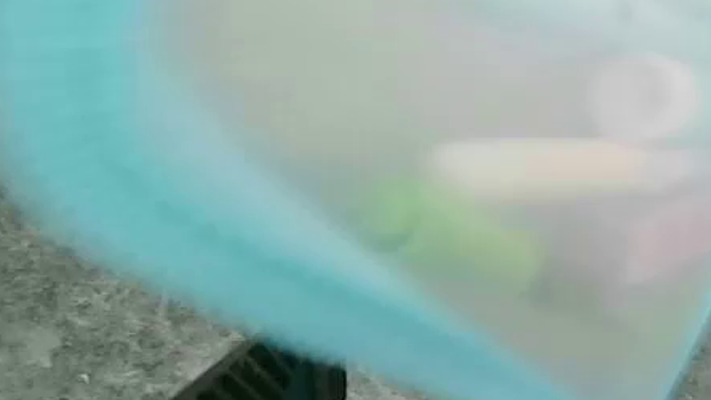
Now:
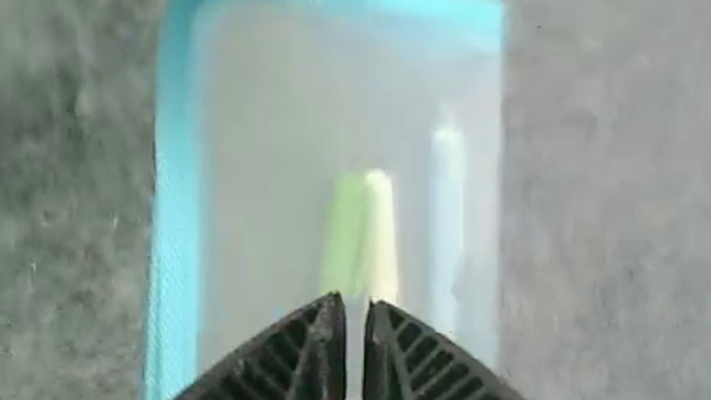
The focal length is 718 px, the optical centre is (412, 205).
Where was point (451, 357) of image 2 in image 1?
on the gripper
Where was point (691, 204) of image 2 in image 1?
out of view
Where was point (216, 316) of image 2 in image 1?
hidden
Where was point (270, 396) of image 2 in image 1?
on the gripper
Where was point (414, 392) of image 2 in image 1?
on the gripper
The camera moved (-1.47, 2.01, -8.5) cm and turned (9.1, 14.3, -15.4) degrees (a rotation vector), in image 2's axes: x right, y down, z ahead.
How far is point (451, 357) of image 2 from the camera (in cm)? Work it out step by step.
Same point in image 1: it moves with the camera, so can't triangulate
Depth by eye: about 11.9 cm
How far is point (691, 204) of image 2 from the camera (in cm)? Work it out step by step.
Same point in image 1: out of view, so can't triangulate
Depth by eye: about 40.0 cm
